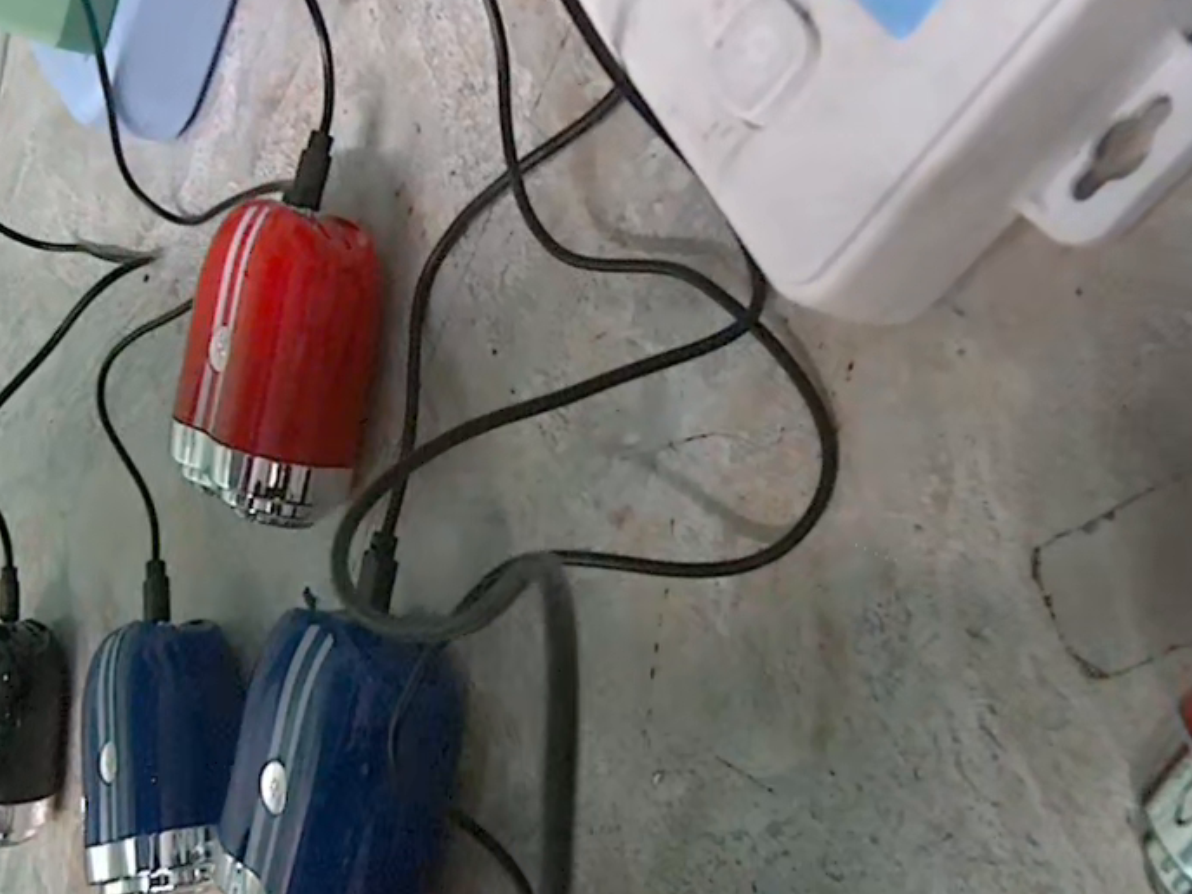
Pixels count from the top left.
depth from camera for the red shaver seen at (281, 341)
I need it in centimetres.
About 26.7 centimetres.

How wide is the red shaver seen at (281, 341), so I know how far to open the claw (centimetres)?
About 4.5 centimetres.

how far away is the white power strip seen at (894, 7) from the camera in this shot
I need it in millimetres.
About 151 millimetres.

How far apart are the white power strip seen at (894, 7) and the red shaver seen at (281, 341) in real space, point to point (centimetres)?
About 15.7 centimetres.

